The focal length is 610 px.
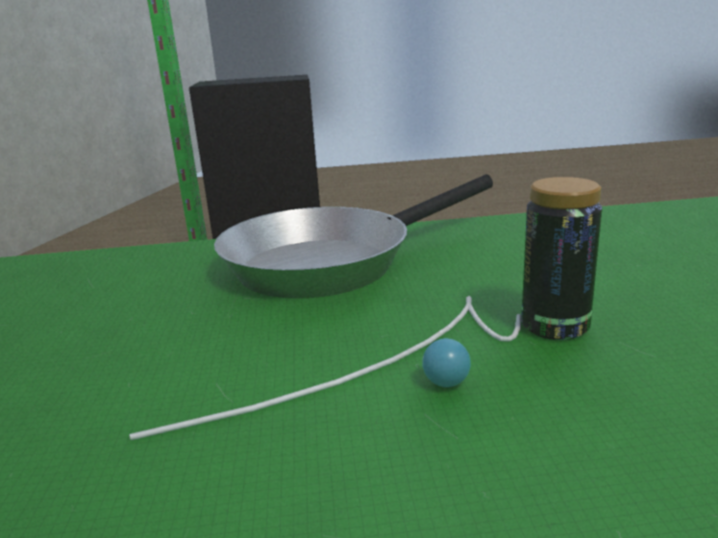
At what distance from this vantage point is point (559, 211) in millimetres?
521

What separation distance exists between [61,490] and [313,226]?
20.39 inches

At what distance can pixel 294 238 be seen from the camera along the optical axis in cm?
86.1

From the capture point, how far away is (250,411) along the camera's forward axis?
0.489 m

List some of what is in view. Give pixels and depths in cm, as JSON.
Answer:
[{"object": "pan", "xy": [325, 245], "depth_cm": 84.4}, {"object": "ball", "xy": [446, 362], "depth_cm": 48.5}, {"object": "jar", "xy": [560, 256], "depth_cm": 53.2}]

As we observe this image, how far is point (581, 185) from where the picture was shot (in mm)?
532

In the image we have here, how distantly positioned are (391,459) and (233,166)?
228.2cm

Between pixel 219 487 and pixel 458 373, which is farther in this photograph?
pixel 458 373

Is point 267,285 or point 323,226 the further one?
point 323,226

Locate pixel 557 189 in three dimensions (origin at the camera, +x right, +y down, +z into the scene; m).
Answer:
(0.172, -0.069, 0.525)

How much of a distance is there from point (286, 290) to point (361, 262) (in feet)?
0.298

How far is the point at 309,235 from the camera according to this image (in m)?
0.866

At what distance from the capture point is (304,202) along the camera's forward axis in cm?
265.2

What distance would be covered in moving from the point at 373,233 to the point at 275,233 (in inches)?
5.45

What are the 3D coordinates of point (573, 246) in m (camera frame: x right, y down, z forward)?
(0.187, -0.020, 0.527)

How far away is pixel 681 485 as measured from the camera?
1.265 feet

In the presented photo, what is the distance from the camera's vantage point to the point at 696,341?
55.1 cm

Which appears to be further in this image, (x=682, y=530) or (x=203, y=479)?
(x=203, y=479)
